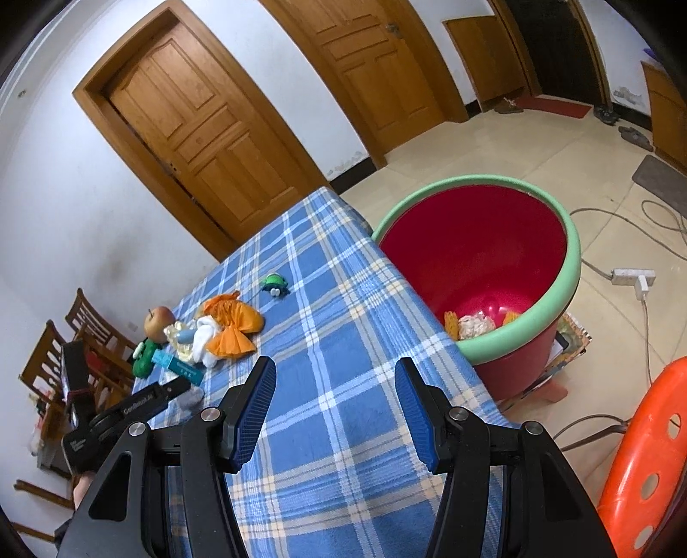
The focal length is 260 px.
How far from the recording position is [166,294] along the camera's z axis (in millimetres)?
1839

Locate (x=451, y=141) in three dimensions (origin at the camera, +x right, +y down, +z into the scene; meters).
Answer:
(0.804, -1.072, 1.527)

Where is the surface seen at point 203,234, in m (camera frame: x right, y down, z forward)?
(-0.955, -0.421, 1.685)

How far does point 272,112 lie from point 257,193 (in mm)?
668

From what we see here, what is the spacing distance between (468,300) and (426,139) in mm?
1837

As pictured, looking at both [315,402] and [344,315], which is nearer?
[315,402]

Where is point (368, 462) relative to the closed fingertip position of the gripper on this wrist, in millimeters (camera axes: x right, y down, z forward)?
(18, 67, 10)

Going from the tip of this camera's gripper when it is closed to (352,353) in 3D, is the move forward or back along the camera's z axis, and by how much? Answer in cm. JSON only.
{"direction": "forward", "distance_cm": 7.2}

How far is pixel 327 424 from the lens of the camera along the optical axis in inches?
6.76

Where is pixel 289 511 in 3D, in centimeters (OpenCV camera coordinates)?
(-3.4, 15.1, 13.6)

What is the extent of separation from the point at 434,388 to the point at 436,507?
82 millimetres

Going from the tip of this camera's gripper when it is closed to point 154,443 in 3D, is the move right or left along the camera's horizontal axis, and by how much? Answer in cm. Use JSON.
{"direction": "left", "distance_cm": 6.1}

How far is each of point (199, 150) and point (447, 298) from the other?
194.8cm

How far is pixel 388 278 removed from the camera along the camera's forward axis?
23.2 cm

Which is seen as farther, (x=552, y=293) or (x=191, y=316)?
(x=191, y=316)

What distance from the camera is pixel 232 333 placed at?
0.880 ft

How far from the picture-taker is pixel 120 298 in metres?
1.687

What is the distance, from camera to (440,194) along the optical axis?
316 millimetres

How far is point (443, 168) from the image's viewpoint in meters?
1.353

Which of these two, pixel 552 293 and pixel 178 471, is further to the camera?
pixel 178 471

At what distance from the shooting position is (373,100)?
1615 millimetres

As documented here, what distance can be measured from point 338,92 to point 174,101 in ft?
3.855

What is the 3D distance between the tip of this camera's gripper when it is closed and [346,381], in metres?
0.065

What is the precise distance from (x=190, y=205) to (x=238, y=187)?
388 millimetres

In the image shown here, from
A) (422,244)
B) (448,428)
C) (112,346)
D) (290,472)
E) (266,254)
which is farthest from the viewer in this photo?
(112,346)

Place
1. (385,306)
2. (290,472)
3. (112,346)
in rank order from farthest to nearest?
1. (112,346)
2. (385,306)
3. (290,472)

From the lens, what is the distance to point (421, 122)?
1.799 meters
